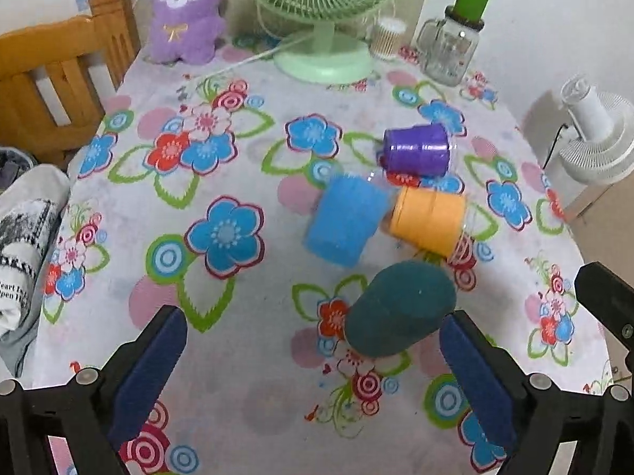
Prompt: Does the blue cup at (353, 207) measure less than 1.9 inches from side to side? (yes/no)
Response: No.

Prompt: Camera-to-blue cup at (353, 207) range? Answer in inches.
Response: Maybe 11.8 inches.

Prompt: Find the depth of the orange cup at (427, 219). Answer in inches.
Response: 12.2 inches or so.

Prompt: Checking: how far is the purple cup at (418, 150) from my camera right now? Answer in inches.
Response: Its depth is about 14.4 inches.

